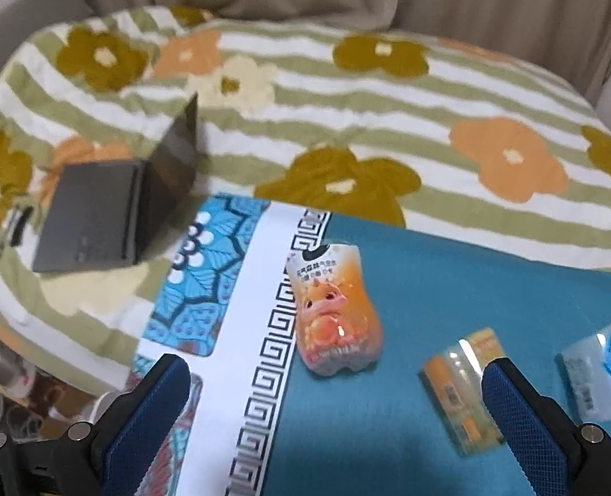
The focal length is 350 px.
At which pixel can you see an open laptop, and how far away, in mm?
(115, 207), 603 mm

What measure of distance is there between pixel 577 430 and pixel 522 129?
848 mm

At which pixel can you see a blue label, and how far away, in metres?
(600, 379), 0.182 metres

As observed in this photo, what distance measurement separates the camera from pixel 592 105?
94.2 cm

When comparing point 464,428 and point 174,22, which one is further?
point 174,22

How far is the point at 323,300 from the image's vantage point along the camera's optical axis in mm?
226

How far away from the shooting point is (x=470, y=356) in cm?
19.8

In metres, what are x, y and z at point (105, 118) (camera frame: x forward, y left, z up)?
(0.732, 0.516, 0.331)

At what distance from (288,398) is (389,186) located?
0.452m

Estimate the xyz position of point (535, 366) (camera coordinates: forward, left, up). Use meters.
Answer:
(0.241, -0.200, -0.104)

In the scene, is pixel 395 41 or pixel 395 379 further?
pixel 395 41

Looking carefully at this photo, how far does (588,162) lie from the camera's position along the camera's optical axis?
0.638m

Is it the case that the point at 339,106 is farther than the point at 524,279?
Yes

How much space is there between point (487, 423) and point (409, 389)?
0.243ft

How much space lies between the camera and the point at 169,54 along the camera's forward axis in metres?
0.908

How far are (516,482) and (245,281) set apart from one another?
28.9 cm

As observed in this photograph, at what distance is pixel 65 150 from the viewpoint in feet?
2.196

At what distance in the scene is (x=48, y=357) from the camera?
0.530 m

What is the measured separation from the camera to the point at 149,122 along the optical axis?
73.0cm
